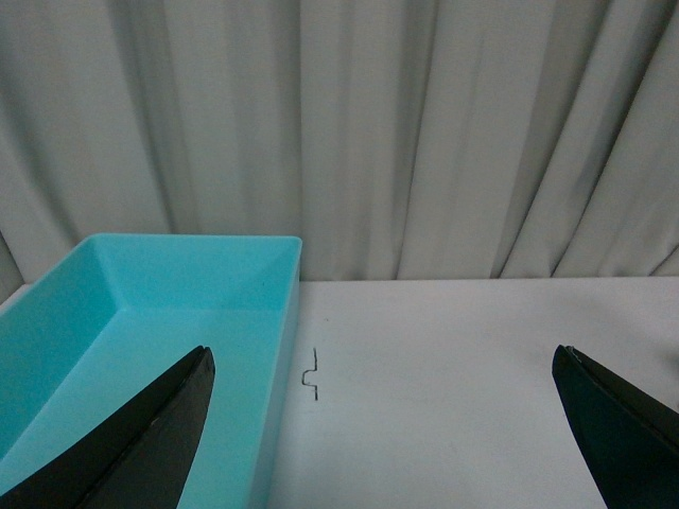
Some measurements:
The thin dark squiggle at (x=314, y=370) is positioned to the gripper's left.
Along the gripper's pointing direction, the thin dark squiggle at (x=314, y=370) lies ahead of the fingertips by 244 mm.
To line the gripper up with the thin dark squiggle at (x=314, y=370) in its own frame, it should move 34 mm to the left and 247 mm down.
